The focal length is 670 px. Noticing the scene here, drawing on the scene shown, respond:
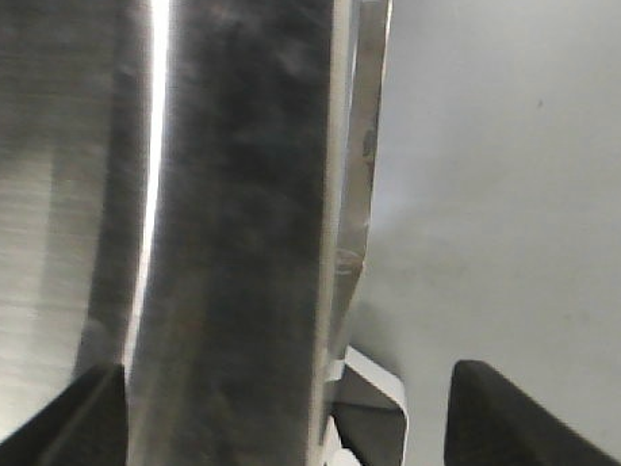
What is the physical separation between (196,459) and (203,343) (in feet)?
0.152

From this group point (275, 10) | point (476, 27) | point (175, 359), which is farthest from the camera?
point (476, 27)

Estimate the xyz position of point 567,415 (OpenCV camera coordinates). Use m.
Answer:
(0.384, 0.273, 1.020)

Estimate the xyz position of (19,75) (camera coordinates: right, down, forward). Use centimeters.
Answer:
(-10.9, -5.9, 25.0)

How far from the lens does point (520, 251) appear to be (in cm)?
97.8

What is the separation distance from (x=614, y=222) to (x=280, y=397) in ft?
2.867

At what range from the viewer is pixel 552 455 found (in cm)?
8.6

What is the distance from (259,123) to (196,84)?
0.087ft

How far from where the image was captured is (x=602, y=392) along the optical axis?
101.0cm

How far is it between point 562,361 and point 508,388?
98.5 centimetres

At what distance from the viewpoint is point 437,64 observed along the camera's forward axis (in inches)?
39.74

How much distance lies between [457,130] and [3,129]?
0.840m

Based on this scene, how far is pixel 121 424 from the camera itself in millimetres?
111

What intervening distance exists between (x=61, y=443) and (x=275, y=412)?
0.174 metres

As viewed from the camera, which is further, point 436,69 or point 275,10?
point 436,69

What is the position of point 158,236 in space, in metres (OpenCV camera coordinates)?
(-0.057, 0.001, 0.249)

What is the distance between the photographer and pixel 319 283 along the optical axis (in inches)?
9.76

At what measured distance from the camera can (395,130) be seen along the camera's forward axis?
3.352 feet

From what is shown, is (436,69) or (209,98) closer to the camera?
(209,98)

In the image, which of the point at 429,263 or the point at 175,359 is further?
the point at 429,263

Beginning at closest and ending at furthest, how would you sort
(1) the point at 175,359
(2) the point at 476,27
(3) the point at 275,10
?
(3) the point at 275,10 → (1) the point at 175,359 → (2) the point at 476,27

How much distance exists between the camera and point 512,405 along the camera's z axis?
0.328ft

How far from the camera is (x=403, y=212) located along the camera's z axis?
3.356ft
